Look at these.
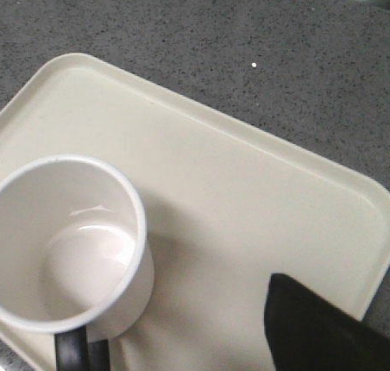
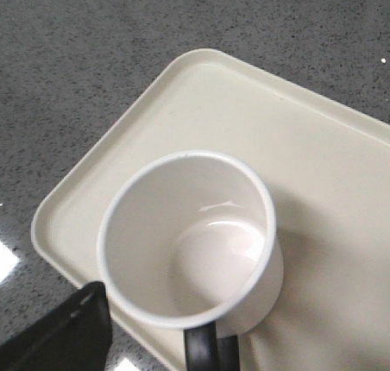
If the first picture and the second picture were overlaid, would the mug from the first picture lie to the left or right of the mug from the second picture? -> left
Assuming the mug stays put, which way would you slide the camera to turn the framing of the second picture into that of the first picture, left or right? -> right
